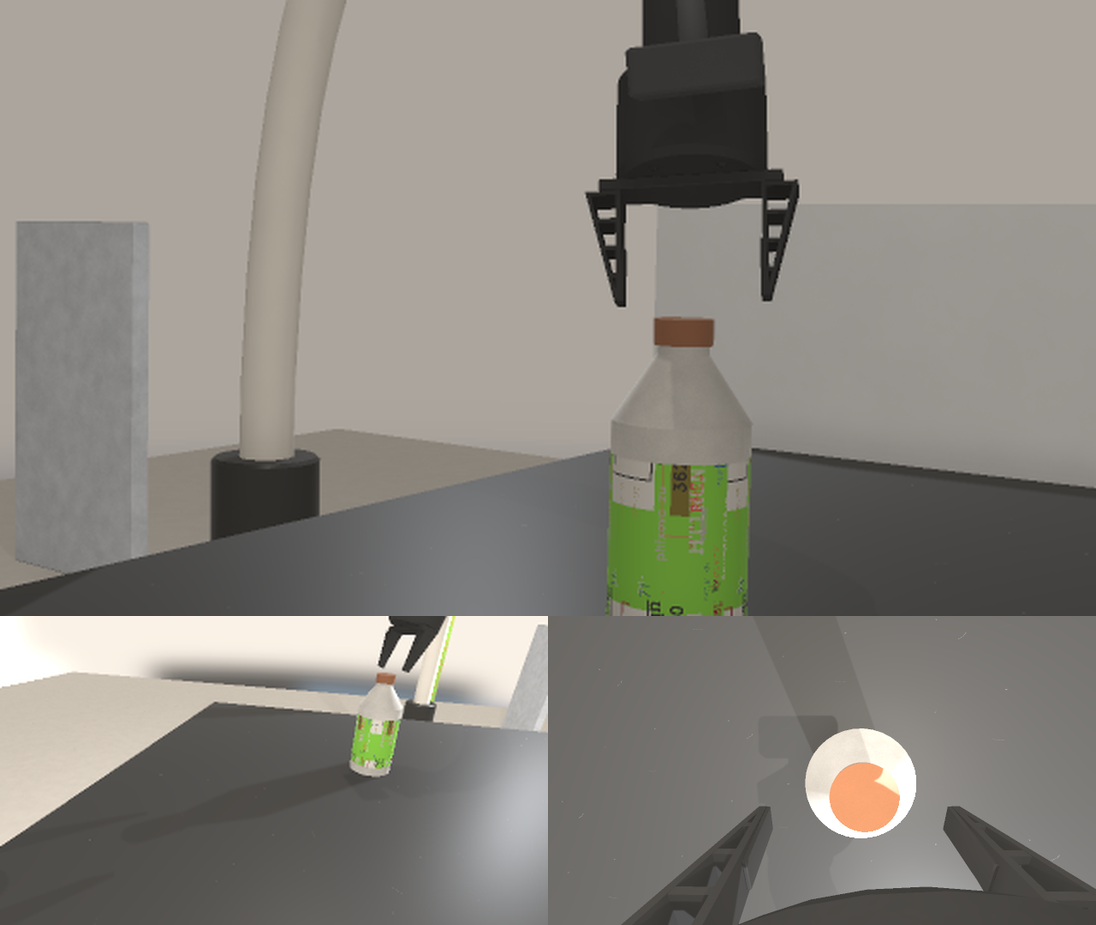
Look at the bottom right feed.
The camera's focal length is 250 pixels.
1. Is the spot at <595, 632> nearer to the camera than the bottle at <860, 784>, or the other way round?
The bottle at <860, 784>.
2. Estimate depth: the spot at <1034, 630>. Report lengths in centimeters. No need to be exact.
Approximately 24 cm.
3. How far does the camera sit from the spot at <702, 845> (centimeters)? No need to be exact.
Approximately 30 cm.
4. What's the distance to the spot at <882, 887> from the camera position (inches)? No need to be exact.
Approximately 11 in.
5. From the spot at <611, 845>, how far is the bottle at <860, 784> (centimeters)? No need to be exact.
Approximately 36 cm.
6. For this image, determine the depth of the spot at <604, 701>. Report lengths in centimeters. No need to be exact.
Approximately 30 cm.
